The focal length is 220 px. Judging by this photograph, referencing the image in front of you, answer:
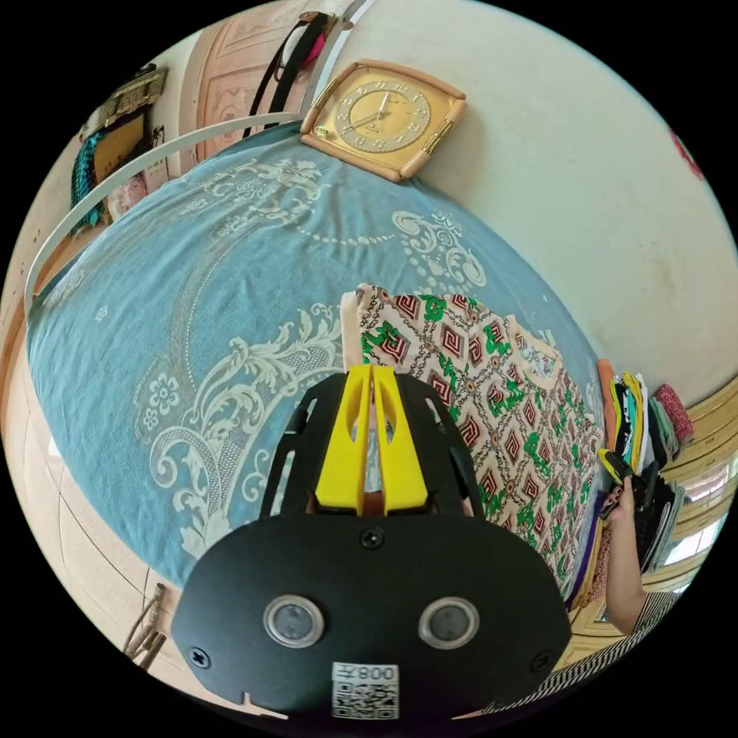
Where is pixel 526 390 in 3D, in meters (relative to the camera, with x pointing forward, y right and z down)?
(0.342, 0.288, 0.026)

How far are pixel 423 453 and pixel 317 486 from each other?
0.129 ft

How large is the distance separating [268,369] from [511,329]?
425 mm

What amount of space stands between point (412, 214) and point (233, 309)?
424 millimetres

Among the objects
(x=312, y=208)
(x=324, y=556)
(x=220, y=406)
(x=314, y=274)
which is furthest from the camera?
(x=312, y=208)

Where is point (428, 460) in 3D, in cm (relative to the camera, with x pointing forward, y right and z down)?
(7.3, 2.0, 3.0)

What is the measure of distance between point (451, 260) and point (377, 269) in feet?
0.62

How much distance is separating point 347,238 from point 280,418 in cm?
28.4

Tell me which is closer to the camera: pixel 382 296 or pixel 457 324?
pixel 382 296

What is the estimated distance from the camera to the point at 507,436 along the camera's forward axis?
0.29m

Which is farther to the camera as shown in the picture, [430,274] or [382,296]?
[430,274]

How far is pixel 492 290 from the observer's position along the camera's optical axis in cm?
40.6

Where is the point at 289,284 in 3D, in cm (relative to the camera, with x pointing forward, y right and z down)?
(24.3, -10.3, -11.3)

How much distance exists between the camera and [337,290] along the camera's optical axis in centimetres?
26.5

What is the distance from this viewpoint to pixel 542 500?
27.9cm

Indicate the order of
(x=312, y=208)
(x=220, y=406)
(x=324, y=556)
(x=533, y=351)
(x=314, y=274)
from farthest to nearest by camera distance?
(x=533, y=351)
(x=312, y=208)
(x=314, y=274)
(x=220, y=406)
(x=324, y=556)

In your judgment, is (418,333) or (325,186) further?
(325,186)

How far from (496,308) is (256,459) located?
473 mm

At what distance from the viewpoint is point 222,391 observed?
0.18 metres

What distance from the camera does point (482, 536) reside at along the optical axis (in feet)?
0.15

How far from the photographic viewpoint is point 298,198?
301 mm

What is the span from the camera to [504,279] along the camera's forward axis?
0.45 m

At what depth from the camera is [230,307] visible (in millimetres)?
208
